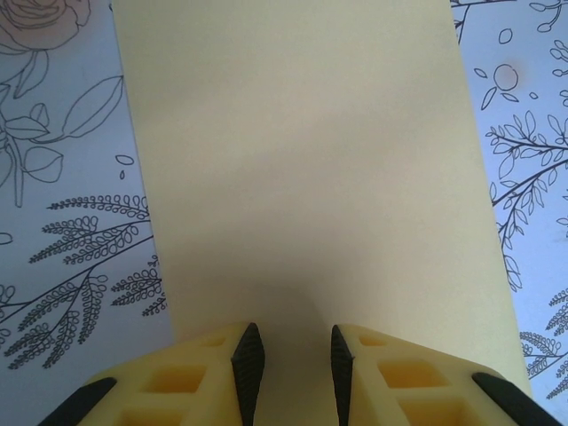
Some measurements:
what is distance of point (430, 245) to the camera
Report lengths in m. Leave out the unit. 0.105
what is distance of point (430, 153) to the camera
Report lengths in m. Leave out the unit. 0.106
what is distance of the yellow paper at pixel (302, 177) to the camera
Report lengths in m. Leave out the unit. 0.098
